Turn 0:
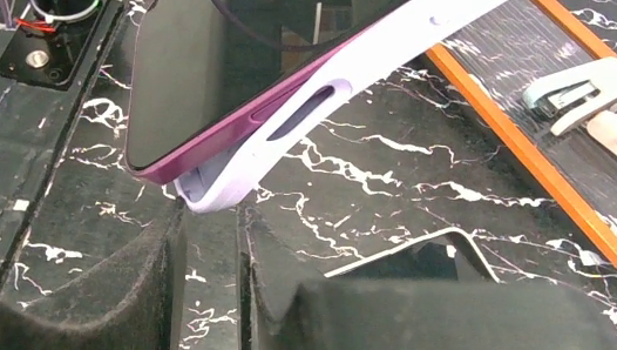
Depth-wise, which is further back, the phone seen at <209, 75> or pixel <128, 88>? Pixel <128, 88>.
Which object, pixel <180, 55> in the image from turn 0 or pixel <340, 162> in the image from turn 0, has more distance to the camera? Pixel <340, 162> in the image from turn 0.
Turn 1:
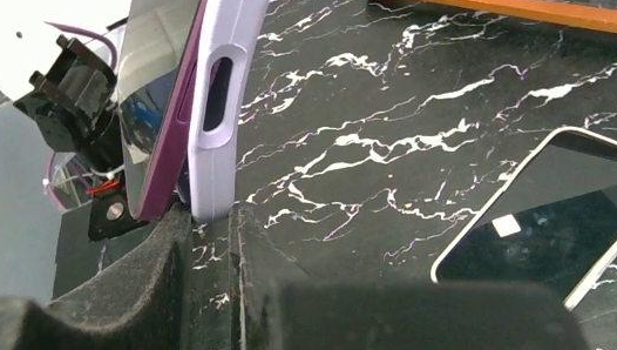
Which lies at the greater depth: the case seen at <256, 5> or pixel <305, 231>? Pixel <305, 231>.
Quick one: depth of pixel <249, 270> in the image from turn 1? 90 mm.
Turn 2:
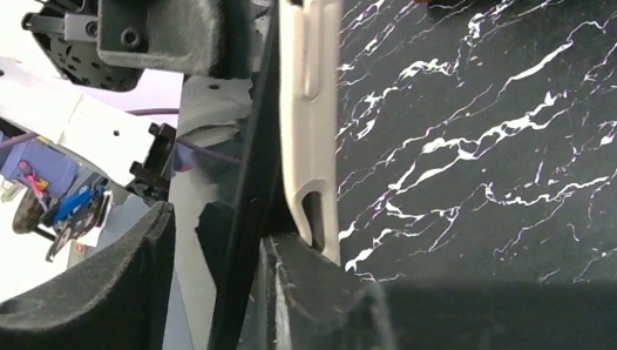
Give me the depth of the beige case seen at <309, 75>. 89 mm.
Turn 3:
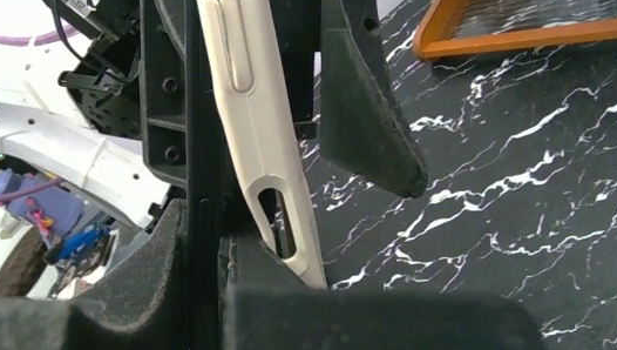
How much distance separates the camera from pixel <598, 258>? 373 mm.
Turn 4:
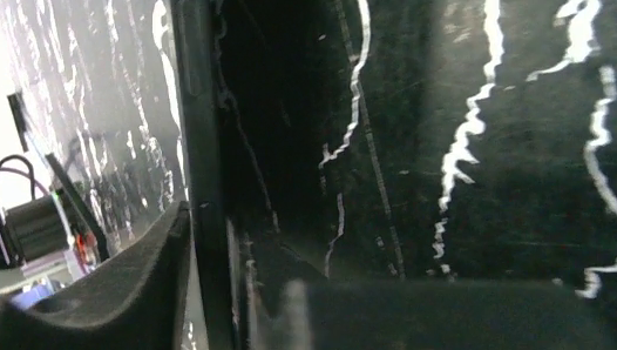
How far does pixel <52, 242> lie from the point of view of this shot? 473 mm.
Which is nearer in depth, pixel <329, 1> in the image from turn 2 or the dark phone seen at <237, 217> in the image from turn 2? Pixel <329, 1> in the image from turn 2.
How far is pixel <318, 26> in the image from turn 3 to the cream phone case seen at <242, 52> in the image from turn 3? 138 mm.
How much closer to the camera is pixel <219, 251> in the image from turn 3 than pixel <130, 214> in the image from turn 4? 199 mm.
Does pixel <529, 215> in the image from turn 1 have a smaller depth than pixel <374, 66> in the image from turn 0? No.
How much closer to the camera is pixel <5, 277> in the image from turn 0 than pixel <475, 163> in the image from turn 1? 55 mm.
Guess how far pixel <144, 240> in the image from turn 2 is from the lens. 104 mm.
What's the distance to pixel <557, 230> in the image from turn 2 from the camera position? 350 mm.
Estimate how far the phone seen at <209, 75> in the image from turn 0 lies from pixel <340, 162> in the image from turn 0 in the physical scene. 338 mm.
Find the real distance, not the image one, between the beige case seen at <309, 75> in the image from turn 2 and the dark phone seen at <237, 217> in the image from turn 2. 40 mm.
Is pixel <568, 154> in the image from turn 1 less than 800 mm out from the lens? Yes.
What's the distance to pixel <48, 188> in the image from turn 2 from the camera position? 1022 mm.
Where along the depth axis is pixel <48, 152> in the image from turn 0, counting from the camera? 399 mm.
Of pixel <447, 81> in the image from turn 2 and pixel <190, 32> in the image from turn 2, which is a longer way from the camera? Pixel <447, 81> in the image from turn 2.
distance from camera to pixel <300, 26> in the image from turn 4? 114 mm.
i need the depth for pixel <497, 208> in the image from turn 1 373 mm.
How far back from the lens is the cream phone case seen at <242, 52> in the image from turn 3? 106 mm.
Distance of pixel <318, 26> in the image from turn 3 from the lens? 236 mm.
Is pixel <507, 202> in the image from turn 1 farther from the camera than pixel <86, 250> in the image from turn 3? No.
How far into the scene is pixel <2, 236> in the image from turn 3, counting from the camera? 1400 mm.
